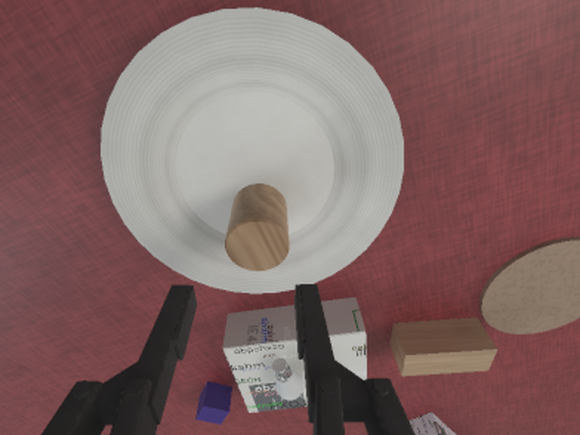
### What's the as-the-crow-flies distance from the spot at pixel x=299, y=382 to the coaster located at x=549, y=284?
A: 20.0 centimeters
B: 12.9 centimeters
A

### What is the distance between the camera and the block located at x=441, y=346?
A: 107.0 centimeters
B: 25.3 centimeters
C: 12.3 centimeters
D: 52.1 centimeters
B

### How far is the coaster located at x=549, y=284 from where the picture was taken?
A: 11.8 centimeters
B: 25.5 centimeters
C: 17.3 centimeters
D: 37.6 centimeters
B

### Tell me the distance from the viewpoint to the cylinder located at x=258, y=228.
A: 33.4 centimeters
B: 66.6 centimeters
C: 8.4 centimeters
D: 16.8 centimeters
D

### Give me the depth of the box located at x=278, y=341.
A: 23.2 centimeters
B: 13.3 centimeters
A

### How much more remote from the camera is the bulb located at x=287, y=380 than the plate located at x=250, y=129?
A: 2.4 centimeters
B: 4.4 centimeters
B

